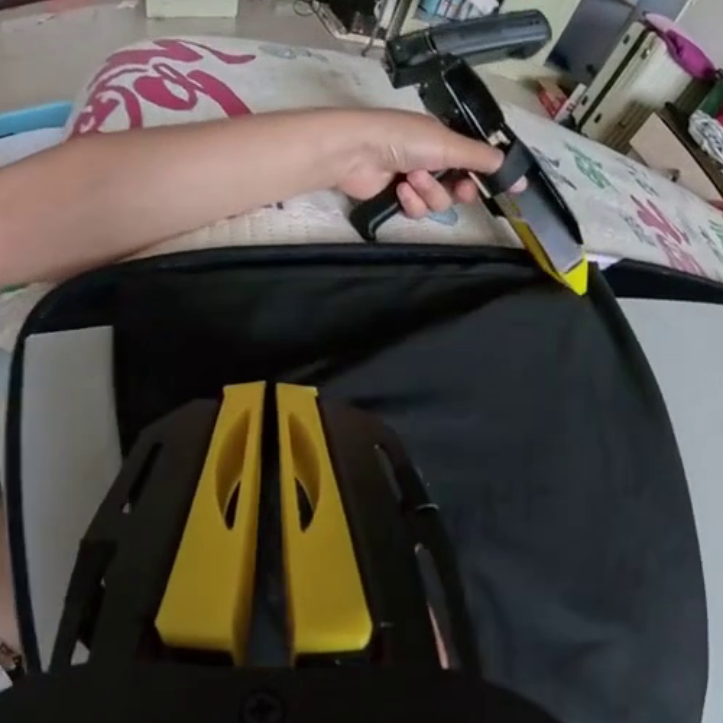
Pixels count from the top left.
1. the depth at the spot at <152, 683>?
Around 3.9 centimeters.
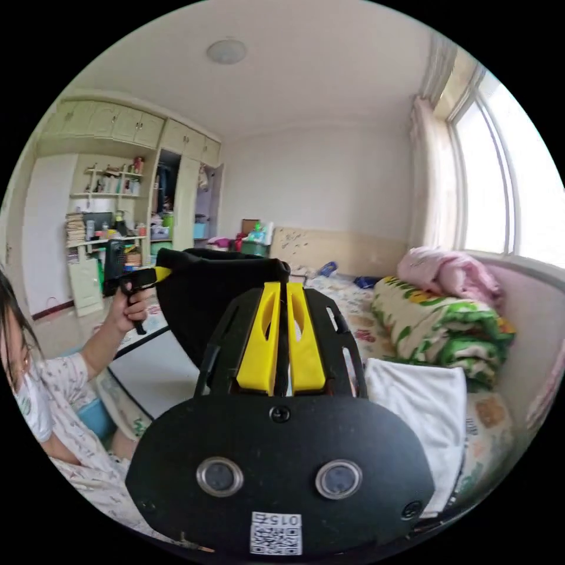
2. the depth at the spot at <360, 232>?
Around 249.4 centimeters.
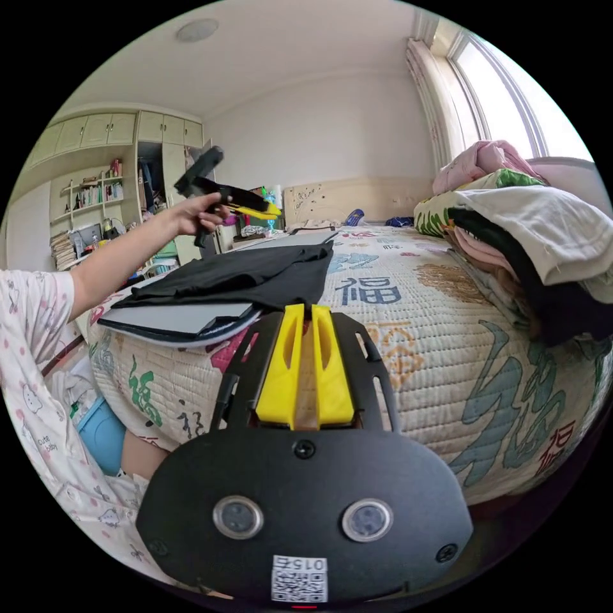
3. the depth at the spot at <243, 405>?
Around 6.1 centimeters.
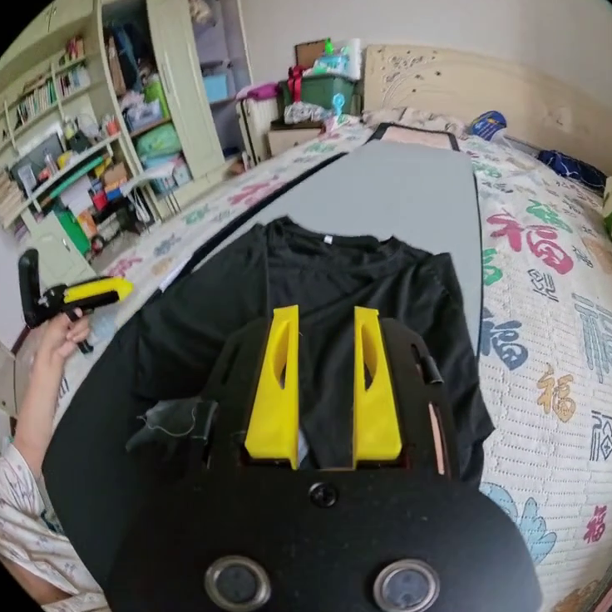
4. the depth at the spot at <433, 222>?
Around 46.7 centimeters.
